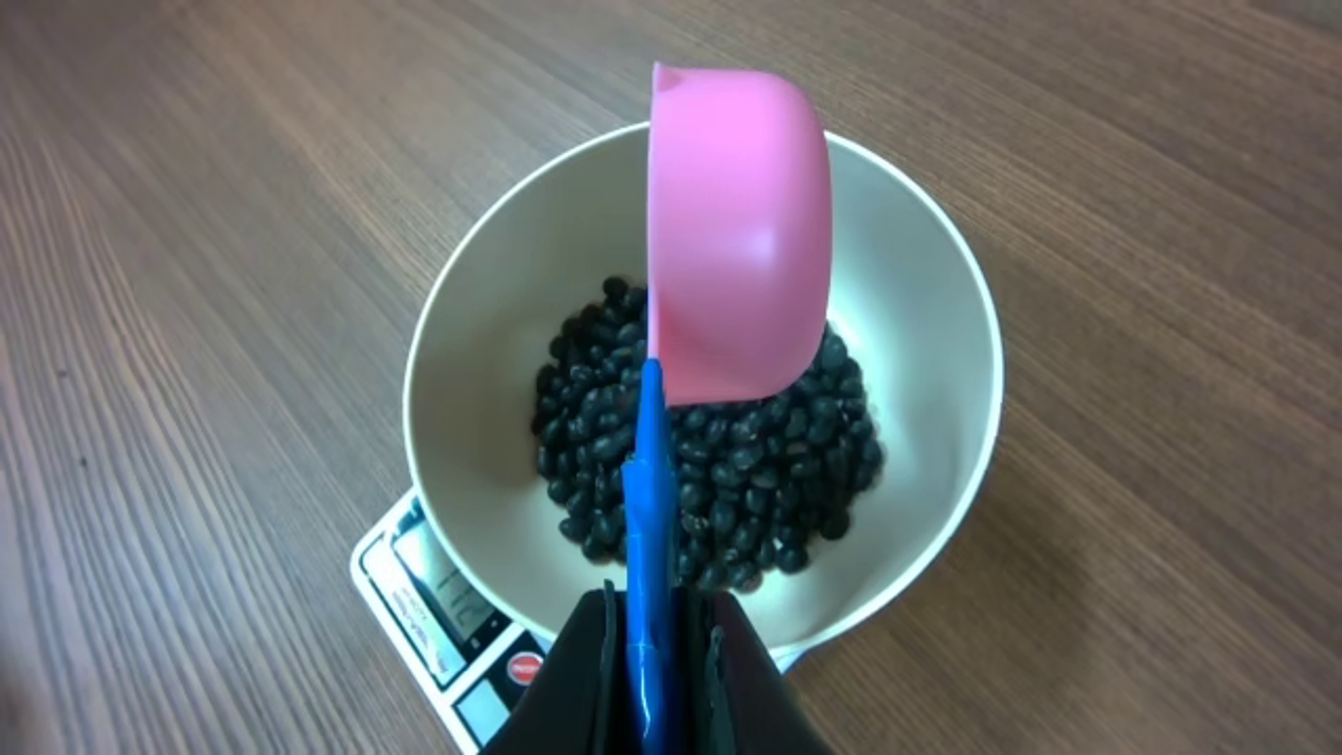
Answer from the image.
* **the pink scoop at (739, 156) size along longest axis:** 7 centimeters
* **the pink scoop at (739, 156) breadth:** 3 centimeters
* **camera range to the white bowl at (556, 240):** 24 centimeters
